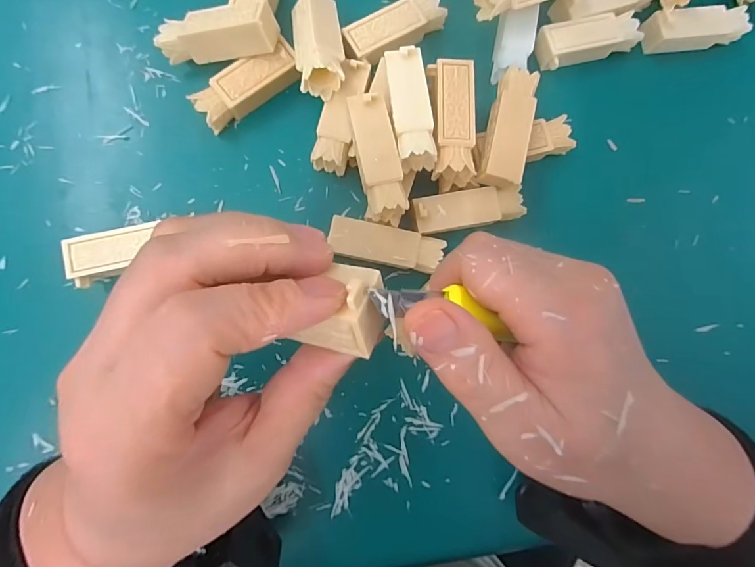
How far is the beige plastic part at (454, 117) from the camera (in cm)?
23.4
